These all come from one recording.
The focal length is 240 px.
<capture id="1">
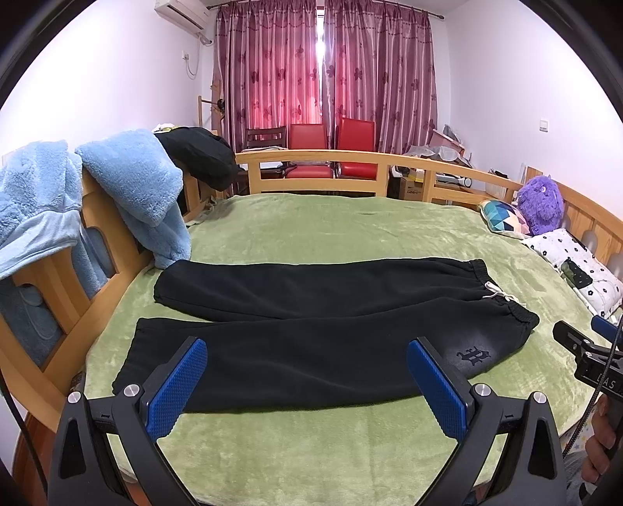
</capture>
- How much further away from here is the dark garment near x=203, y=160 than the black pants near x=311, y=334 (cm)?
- 31.3 centimetres.
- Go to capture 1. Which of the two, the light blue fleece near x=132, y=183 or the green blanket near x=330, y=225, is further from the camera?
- The green blanket.
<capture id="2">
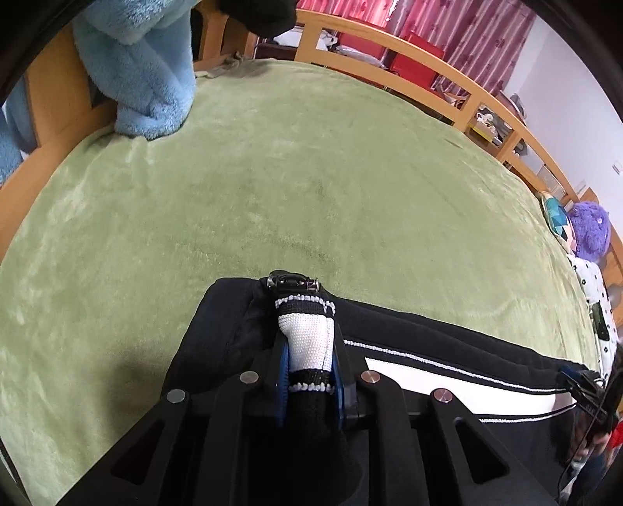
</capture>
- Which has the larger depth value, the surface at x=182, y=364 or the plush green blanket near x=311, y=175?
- The plush green blanket near x=311, y=175.
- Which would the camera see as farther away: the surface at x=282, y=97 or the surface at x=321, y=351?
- The surface at x=282, y=97.
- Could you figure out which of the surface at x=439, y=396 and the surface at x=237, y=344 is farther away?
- The surface at x=237, y=344.
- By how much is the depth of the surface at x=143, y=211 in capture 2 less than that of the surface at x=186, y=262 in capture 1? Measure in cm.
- 44.6 centimetres.
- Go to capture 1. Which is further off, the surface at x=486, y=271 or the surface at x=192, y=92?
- The surface at x=192, y=92.
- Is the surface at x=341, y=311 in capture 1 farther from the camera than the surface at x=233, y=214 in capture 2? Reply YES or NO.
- YES.
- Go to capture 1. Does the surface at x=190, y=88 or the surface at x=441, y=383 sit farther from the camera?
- The surface at x=190, y=88.
